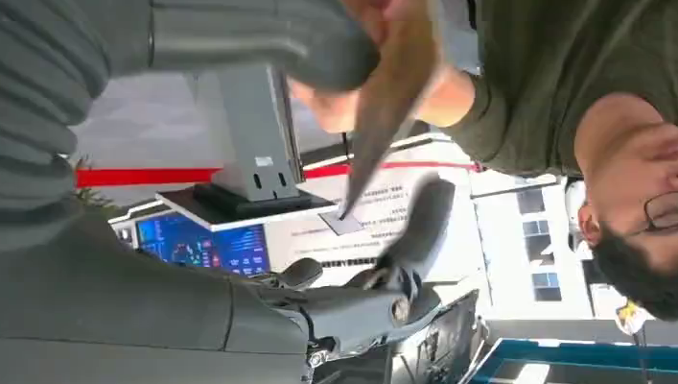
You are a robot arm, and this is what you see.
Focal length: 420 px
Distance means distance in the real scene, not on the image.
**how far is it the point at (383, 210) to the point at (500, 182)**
1659 millimetres

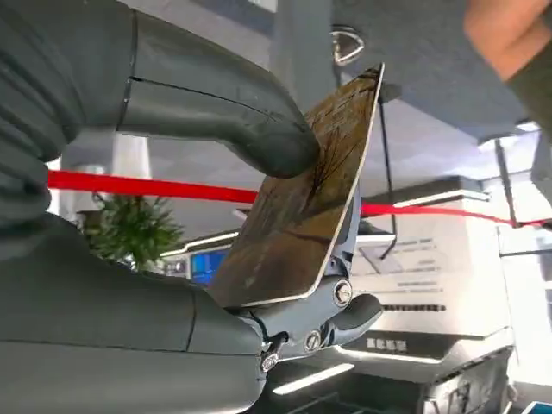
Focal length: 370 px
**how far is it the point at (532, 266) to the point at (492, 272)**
531 millimetres

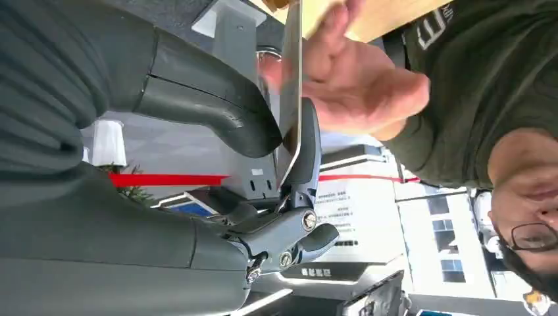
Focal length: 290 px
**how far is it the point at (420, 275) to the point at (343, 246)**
1430 millimetres

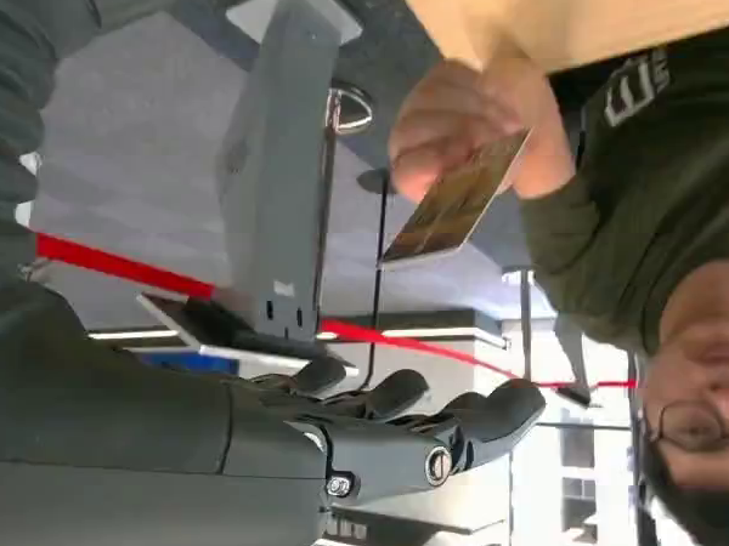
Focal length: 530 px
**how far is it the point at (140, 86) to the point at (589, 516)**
5230 millimetres

